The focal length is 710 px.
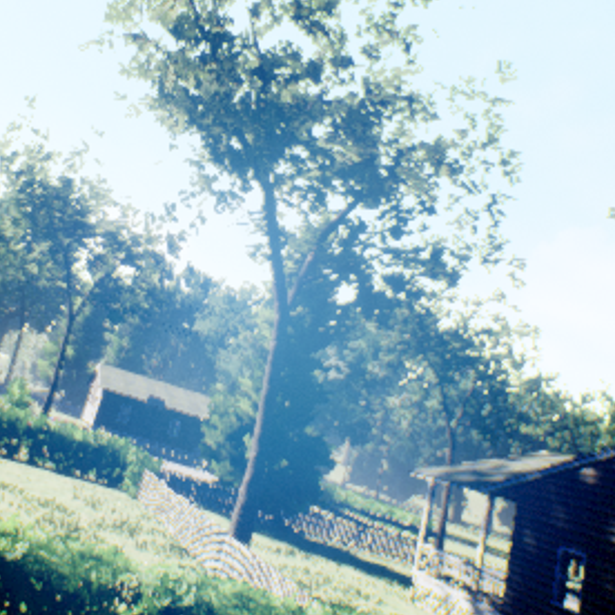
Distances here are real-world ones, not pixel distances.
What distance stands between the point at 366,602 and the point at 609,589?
24.9 ft

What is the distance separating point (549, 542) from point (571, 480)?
1944 mm

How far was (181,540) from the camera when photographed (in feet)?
78.7

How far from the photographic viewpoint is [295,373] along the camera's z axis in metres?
37.3

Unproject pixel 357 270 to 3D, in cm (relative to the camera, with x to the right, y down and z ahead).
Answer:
(149, -142, 2538)

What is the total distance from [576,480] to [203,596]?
15319 millimetres

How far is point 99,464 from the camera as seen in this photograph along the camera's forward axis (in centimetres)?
3421

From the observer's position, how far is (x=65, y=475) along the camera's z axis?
32354 mm

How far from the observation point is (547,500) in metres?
24.1

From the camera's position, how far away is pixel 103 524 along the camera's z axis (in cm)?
2351

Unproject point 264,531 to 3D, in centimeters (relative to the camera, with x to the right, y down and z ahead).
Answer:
(-248, 1036, 3568)

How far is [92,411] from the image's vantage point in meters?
69.3

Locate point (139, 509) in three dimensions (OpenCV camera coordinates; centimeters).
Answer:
(-711, 804, 2955)

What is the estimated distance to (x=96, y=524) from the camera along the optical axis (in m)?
22.7

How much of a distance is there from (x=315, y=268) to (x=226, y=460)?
13.7m

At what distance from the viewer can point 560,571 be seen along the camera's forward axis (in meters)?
23.1

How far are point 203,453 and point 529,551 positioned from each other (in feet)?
57.1

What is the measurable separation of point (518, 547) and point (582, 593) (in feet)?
9.19
